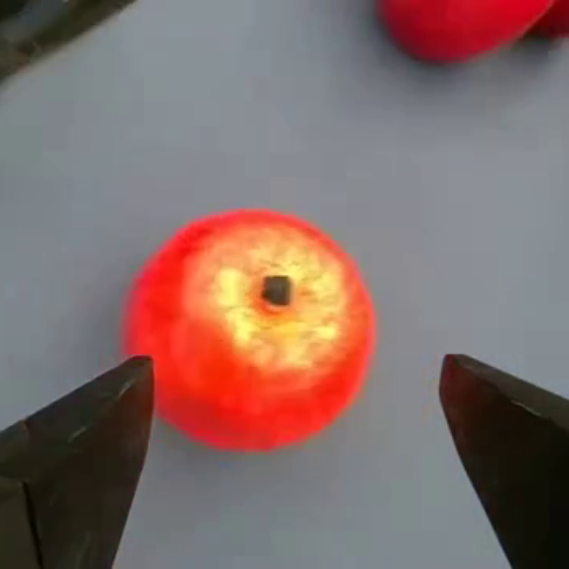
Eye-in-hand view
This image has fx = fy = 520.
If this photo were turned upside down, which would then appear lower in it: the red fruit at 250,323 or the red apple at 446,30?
The red apple.
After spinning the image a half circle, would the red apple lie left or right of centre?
Left.
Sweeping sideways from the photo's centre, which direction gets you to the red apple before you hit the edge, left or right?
Right.
